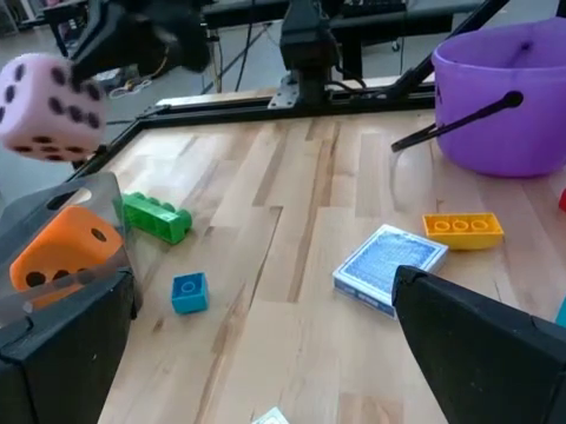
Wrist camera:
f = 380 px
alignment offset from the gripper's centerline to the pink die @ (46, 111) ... 6.8 inches left; 1.1 inches up
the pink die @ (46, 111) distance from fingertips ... 11.9 inches
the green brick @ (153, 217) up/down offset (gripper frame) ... 4.2 inches down
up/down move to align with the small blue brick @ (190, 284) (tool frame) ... 5.3 inches down
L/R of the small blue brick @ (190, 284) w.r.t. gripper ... left
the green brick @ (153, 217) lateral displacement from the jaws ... 4.3 inches left
